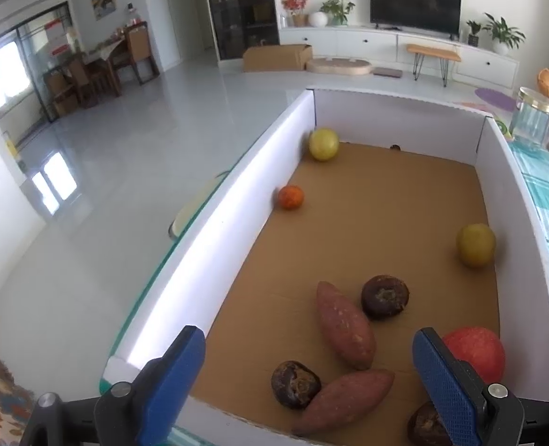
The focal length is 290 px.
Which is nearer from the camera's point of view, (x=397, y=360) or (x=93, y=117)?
(x=397, y=360)

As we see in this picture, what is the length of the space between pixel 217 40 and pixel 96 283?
2873mm

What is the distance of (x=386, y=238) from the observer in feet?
1.050

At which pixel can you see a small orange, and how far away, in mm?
(290, 197), 360 mm

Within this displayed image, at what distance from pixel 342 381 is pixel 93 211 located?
71.21 inches

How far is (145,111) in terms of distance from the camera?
2.513 metres

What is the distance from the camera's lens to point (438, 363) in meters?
0.076

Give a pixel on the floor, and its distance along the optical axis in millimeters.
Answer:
(75, 245), 1376 millimeters

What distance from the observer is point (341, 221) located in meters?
0.349

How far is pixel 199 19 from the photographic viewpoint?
3529 mm

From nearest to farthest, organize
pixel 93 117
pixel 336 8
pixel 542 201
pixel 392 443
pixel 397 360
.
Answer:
pixel 392 443 < pixel 397 360 < pixel 542 201 < pixel 336 8 < pixel 93 117

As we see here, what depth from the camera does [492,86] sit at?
1.931 meters

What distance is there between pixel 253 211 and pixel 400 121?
0.282m

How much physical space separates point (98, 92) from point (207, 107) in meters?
2.449

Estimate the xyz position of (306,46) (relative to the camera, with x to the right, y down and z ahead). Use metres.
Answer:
(0.253, -1.677, 2.367)

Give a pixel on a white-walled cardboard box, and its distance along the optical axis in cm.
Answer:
(226,231), 27.4 cm

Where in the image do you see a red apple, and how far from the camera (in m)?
(475,356), 0.155 m

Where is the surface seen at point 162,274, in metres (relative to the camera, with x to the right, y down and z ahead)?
(-0.087, 0.038, 0.210)

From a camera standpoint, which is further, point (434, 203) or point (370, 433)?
point (434, 203)

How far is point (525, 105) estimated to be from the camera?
39.2 centimetres

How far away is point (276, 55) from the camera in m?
2.424
